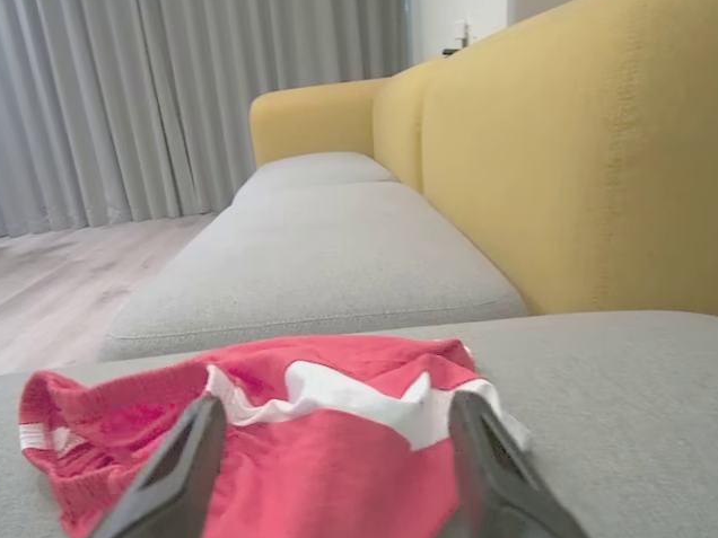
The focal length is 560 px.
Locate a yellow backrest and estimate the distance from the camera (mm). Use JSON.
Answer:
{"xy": [646, 141], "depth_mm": 615}

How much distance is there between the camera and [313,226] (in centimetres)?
104.0

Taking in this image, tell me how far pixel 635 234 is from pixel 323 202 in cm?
77.7

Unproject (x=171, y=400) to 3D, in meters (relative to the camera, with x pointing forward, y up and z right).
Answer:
(0.285, -0.070, -0.100)

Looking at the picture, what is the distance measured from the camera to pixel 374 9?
3613 millimetres

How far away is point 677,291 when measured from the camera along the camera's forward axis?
2.128 ft

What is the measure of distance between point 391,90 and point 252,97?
167.1cm

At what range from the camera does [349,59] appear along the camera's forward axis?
365.9 cm

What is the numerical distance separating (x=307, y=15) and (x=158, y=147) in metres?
1.210

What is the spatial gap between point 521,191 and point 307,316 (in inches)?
14.77

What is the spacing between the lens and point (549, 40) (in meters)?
0.796

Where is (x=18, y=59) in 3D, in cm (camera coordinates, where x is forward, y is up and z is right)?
(349.7, 127.0, -206.9)

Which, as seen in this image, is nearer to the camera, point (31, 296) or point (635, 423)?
point (635, 423)

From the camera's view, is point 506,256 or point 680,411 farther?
point 506,256

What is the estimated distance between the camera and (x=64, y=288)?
2243 mm

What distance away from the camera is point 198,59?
3.583 metres

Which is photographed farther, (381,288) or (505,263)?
(505,263)

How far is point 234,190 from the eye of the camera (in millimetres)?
3765
